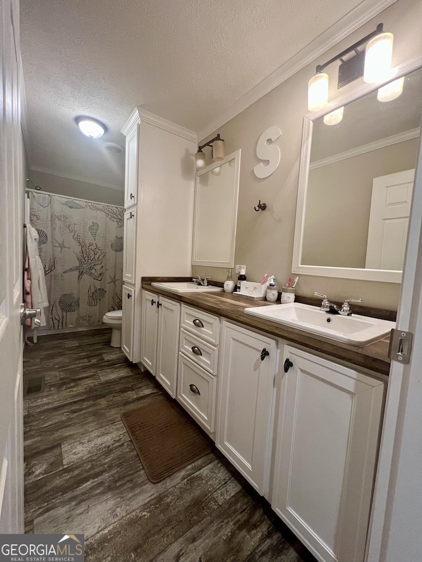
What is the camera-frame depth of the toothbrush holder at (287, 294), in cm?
136.9
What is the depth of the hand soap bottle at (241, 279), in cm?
173.8
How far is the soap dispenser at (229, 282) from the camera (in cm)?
181.6
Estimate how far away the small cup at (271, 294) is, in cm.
143.9
